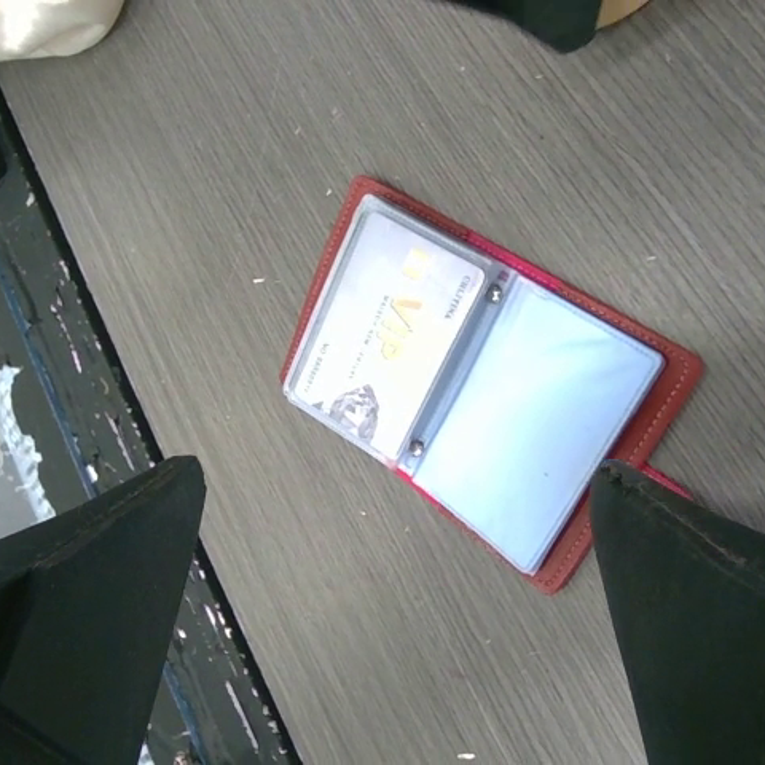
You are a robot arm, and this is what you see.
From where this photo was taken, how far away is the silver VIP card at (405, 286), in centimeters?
About 26.9 cm.
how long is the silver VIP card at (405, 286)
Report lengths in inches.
About 3.6 in.
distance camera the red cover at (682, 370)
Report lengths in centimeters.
About 23.0 cm.
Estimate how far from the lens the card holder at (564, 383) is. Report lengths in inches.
About 9.7 in.
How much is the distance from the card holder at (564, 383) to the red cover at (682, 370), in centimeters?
About 4.0 cm.
